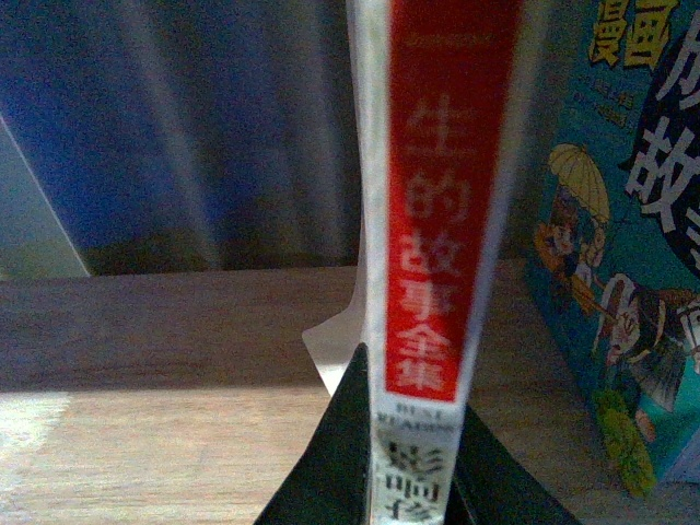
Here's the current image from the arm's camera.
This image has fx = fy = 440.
Question: closer one? the teal book at pixel (623,284) / the pale book at pixel (443,219)
Answer: the pale book

Question: I want the depth gap: how far behind pixel (415,261) is pixel (59,378)?
Answer: 251 mm

Question: Is the separation between pixel (132,303) and the camera under 800 mm?
Answer: yes

Question: Estimate the camera's range to pixel (487,398).
Answer: 261 mm

Question: Which of pixel (253,257) and pixel (315,137) is the camera farther from?
Answer: pixel (253,257)

Question: Could you estimate how far pixel (665,508) is from the camera?
Answer: 202 mm

Question: Let me check the distance from the pale book at pixel (443,219) to the teal book at pixel (623,284).
Answer: 199 mm

